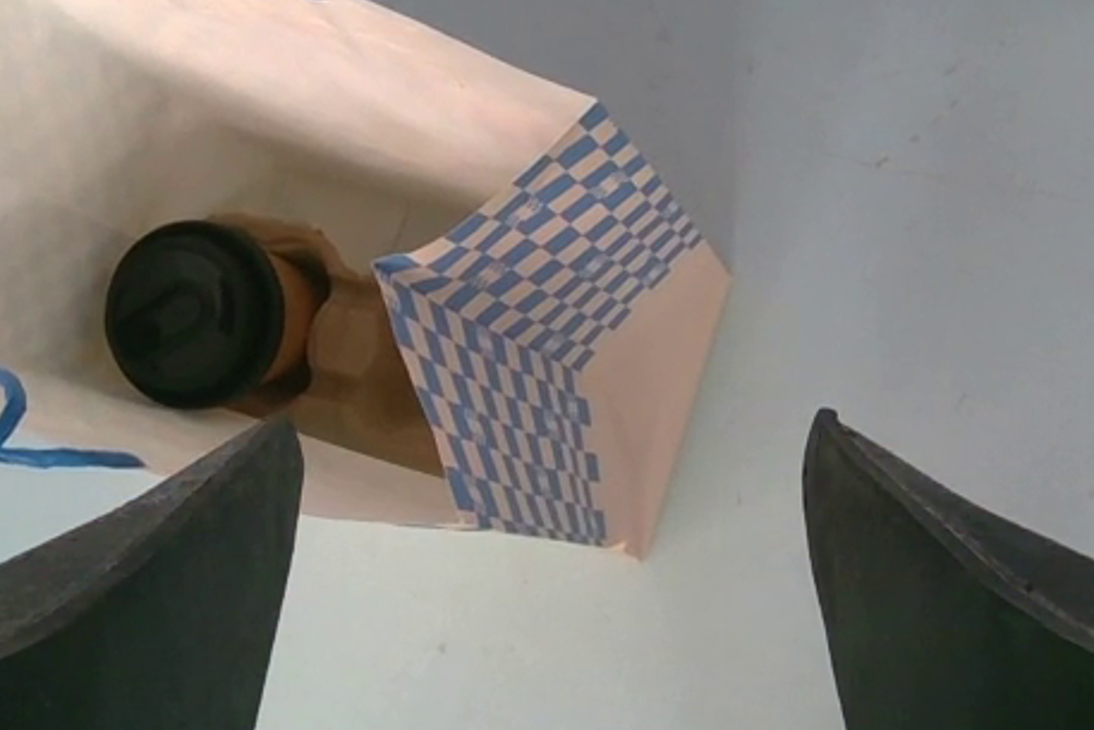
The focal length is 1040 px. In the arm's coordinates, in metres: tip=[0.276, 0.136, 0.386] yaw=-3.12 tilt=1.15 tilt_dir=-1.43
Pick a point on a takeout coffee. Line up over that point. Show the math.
Takeout coffee: pixel (195, 317)
Going straight down, the gripper lands at: (745, 541)
Offset right in the picture ~ -0.235 m
Offset up in the picture ~ 0.097 m
Picture right, in the arm's axes = (cos(yaw), sin(yaw)) = (cos(-3.12), sin(-3.12)) = (-1.000, -0.022)
Picture up, in the arm's axes = (-sin(yaw), cos(yaw)) = (0.022, -1.000)
Move = offset right * picture right + offset up * picture up = -0.235 * (-1.000, -0.022) + 0.097 * (0.022, -1.000) = (0.237, -0.092) m
New position = tip + move = (0.276, 0.136) + (0.237, -0.092) = (0.513, 0.044) m
Distance to move = sqrt(0.237**2 + (-0.092)**2) = 0.254 m
Lined up already (within 0.02 m)? 0.254 >= 0.02, so no
